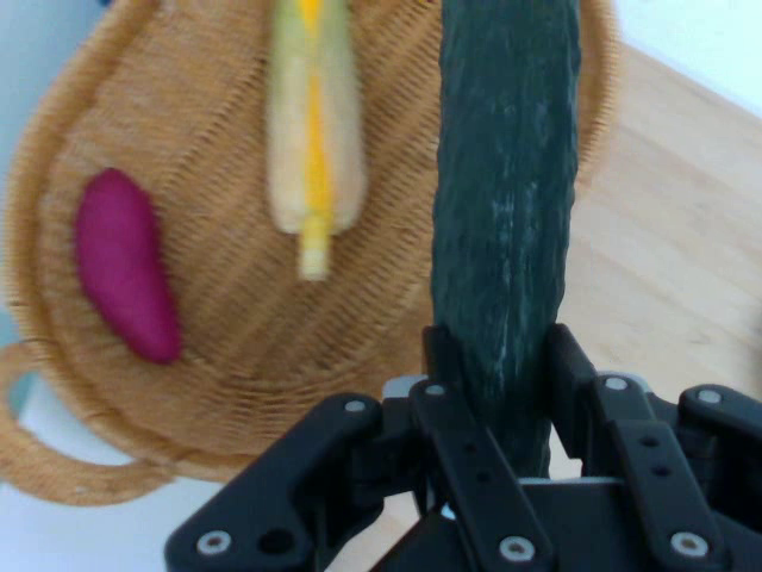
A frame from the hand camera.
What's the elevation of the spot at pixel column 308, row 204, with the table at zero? 2 inches
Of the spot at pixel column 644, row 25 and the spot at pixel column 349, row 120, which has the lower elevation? the spot at pixel column 644, row 25
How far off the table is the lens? 17 inches
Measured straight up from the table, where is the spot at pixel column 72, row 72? 3 inches
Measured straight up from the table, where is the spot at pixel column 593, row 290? 0 inches
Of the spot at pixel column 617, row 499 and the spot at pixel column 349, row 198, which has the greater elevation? the spot at pixel column 617, row 499
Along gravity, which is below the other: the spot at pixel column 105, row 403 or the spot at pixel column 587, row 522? the spot at pixel column 105, row 403
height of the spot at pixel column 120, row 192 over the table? 2 inches
